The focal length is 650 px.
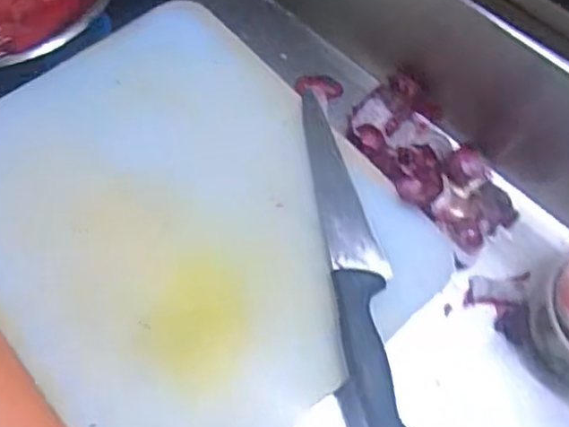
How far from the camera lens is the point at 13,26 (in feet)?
2.183

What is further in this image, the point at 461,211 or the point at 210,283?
the point at 461,211

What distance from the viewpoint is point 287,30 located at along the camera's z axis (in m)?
0.720

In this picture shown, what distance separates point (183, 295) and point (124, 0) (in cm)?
41.8

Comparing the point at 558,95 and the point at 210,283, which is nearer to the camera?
the point at 210,283

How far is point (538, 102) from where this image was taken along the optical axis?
26.29 inches

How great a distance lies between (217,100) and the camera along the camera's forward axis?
61.4cm

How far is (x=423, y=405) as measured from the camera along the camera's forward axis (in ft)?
1.864

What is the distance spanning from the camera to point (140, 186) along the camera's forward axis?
0.577 m

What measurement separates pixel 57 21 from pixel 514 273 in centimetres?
52.1

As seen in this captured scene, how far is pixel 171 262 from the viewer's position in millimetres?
550

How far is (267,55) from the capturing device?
68.6cm

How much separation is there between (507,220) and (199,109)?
30.0 centimetres

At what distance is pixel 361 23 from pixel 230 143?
12.85 inches

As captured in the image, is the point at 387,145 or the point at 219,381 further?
the point at 387,145

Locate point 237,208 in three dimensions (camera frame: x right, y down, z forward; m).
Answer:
(-0.043, -0.006, 0.576)

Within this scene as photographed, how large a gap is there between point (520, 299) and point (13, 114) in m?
0.483

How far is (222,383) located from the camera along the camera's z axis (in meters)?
0.521

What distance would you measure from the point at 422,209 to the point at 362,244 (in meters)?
0.066

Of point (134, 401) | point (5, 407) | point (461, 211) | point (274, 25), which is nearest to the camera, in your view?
point (5, 407)

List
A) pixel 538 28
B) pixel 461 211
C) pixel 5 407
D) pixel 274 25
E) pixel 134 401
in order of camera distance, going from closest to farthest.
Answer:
pixel 5 407
pixel 134 401
pixel 538 28
pixel 461 211
pixel 274 25

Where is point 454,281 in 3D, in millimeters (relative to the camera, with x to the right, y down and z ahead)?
(143, 55, 599)

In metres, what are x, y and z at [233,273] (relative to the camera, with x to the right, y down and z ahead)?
(-0.045, 0.048, 0.553)
